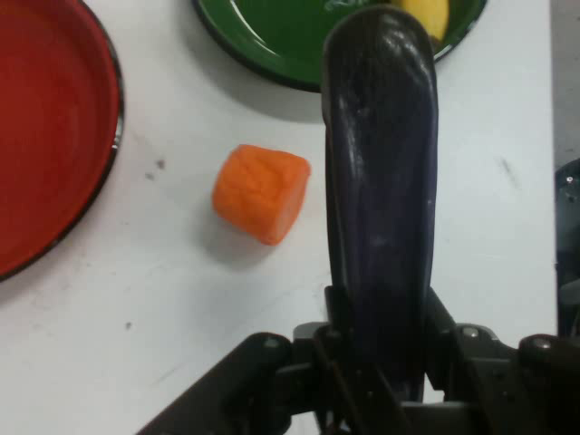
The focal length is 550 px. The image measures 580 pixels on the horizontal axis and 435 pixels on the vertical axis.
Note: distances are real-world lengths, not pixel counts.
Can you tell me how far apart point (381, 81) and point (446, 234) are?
0.254m

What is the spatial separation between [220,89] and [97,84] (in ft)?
0.279

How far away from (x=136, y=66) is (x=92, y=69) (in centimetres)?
3.5

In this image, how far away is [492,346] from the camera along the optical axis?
13.5cm

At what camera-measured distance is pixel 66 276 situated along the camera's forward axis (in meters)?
0.373

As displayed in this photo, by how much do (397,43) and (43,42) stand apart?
34.1 centimetres

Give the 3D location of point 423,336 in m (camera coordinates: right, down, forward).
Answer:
(0.039, 0.035, 0.161)

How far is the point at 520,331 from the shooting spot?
1.192 ft

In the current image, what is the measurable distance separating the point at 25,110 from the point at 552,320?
391mm

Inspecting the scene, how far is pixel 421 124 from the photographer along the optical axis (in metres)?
0.146

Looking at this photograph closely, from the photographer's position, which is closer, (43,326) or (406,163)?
(406,163)

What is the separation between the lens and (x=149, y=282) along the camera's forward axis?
1.219ft

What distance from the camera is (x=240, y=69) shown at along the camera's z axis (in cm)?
40.8

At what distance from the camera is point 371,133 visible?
0.146 m

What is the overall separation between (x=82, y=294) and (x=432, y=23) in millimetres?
304

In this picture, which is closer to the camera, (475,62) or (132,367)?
(132,367)

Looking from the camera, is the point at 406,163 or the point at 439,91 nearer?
the point at 406,163

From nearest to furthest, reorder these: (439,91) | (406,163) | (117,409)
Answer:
(406,163) → (117,409) → (439,91)

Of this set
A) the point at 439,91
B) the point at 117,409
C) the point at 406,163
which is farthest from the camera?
the point at 439,91

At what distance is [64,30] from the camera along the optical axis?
0.392 m

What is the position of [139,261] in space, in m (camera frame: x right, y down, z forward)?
(-0.103, 0.030, 0.375)

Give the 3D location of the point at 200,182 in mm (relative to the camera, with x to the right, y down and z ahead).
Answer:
(-64, -24, 388)

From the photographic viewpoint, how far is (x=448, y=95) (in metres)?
0.403
